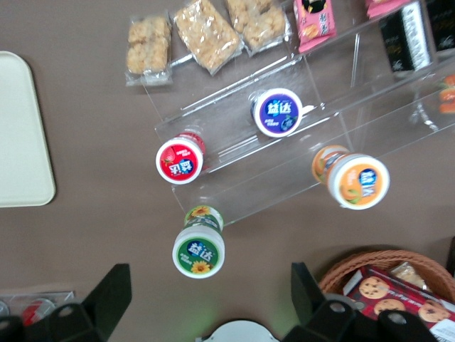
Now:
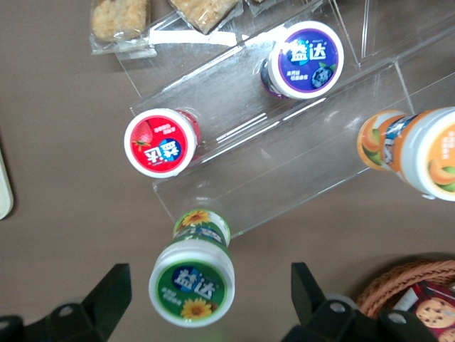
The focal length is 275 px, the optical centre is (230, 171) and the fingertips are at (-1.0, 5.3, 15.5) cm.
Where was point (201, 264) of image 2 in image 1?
[204, 240]
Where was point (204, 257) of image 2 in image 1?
[206, 236]
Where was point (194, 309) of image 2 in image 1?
[199, 267]
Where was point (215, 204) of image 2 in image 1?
[213, 201]
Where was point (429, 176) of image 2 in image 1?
[341, 195]
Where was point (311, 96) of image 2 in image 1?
[280, 136]
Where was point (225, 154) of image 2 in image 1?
[222, 168]
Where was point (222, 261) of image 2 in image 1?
[218, 239]
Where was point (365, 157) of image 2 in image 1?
[316, 176]
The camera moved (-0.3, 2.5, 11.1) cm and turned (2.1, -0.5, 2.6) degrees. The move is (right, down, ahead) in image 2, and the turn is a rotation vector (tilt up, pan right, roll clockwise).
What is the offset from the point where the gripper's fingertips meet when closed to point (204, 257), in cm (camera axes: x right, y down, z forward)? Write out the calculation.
In image 1: (206, 236)
Lens distortion: small
With the camera's turn undone = (206, 236) rotated by (-2.1, 0.5, -2.6) degrees = (211, 248)
Disparity in y = 248 - 257 = -9 px, too small to triangulate
Depth by eye ≈ 16.6 cm
Right of the camera = (x - centre x) * depth / focal length = (204 - 230) * 16.6 / 275 = -1.6 cm
Down from the camera = (y - centre y) * depth / focal length = (257 - 171) * 16.6 / 275 = 5.2 cm
From the fingertips = (right, down, depth) - fingertips = (-1.6, 5.2, 16.6) - (-1.0, 5.3, 15.5) = (-0.6, -0.1, 1.1) cm
Between the fingers? maybe
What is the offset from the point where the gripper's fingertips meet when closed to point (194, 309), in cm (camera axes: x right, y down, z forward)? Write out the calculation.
In image 1: (199, 267)
Lens distortion: small
With the camera's turn undone = (199, 267) rotated by (-2.1, 0.5, -2.6) degrees = (206, 280)
Disparity in y = 280 - 309 = -29 px
Pixels from centre = 280 - 171 = 109 px
Depth = (focal length * move down - pixels from centre * move ahead) / disparity = (275 * 2.5 - 109 * 11.1) / (-29) = (687.5 - 1209.9) / (-29) = -522.4 / (-29) = 18.0 cm
Right of the camera = (x - centre x) * depth / focal length = (194 - 230) * 18.0 / 275 = -2.4 cm
Down from the camera = (y - centre y) * depth / focal length = (309 - 171) * 18.0 / 275 = 9.0 cm
From the fingertips = (right, down, depth) - fingertips = (-2.4, 9.0, 18.0) - (-1.0, 5.3, 15.5) = (-1.4, 3.7, 2.5) cm
Between the fingers? no
